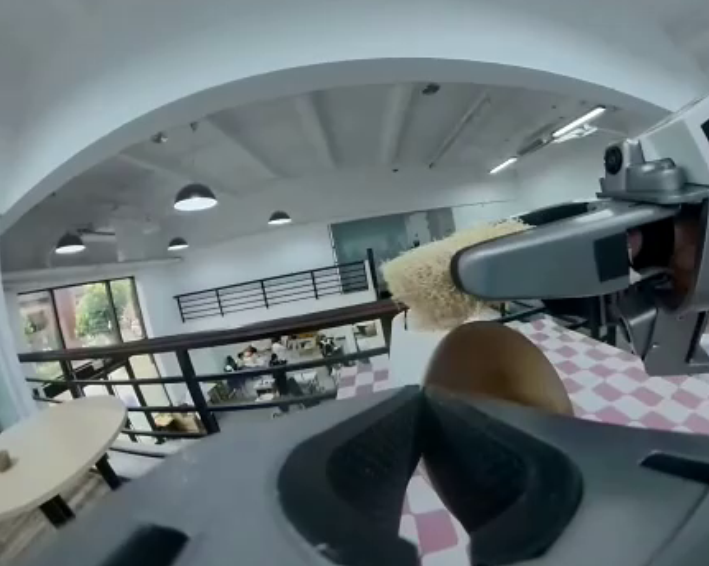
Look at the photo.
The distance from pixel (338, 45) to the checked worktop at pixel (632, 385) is one hundred eighty-two centimetres.
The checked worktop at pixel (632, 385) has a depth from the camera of forty centimetres.
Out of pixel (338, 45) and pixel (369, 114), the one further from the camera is pixel (369, 114).
